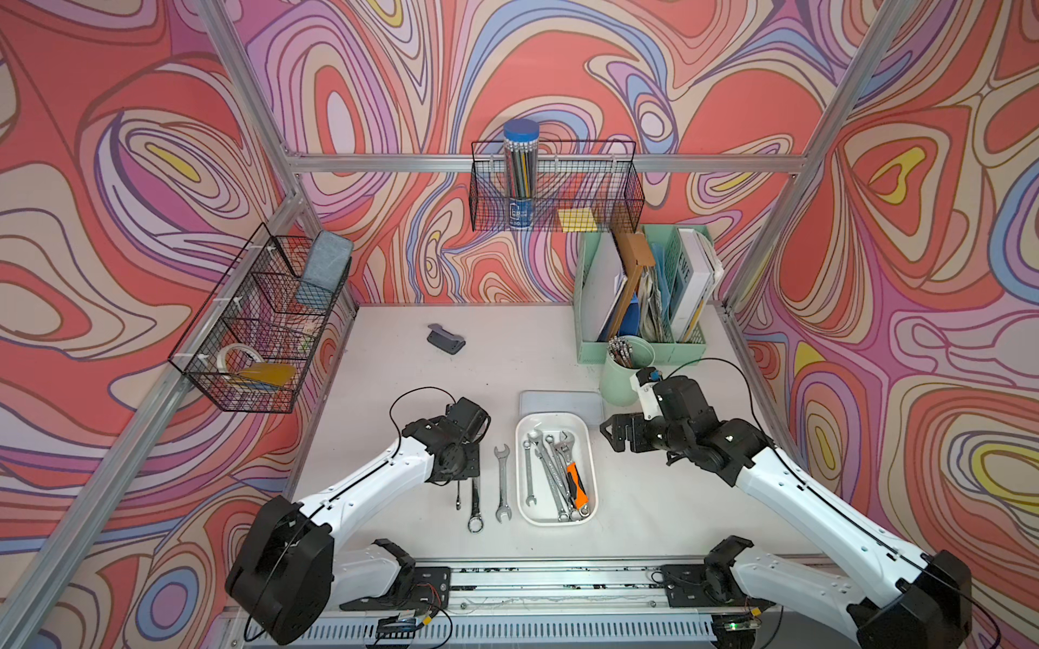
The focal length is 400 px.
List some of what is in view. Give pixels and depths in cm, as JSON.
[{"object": "large silver 19 wrench", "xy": [536, 437], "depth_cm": 93.7}, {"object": "white plastic storage box", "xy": [584, 428], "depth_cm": 89.2}, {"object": "green file organizer", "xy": [659, 283], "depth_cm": 94.8}, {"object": "blue pencil tube", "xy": [521, 171], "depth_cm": 77.0}, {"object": "green pencil cup", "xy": [626, 356], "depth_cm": 89.3}, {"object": "thin silver wrench", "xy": [526, 443], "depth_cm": 93.0}]
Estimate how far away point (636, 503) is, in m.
0.85
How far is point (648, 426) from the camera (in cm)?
69.2
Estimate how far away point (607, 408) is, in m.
1.00
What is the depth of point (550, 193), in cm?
98.9
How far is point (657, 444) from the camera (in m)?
0.67
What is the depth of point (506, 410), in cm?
99.4
